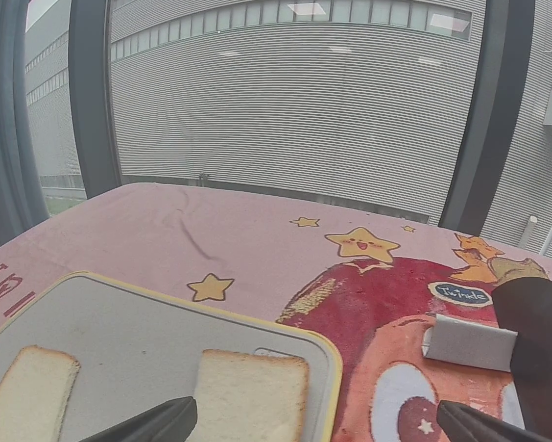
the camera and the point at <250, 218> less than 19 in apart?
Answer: Yep.
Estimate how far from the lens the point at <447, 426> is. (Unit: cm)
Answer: 6.2 cm, roughly.
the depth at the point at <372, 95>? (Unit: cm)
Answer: The camera is 67.6 cm from the point at <372, 95>.
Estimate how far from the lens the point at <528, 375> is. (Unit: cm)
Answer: 8.6 cm, roughly.
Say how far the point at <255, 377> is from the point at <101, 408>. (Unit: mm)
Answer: It comes to 87 mm.
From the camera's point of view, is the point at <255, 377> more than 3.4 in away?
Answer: Yep.
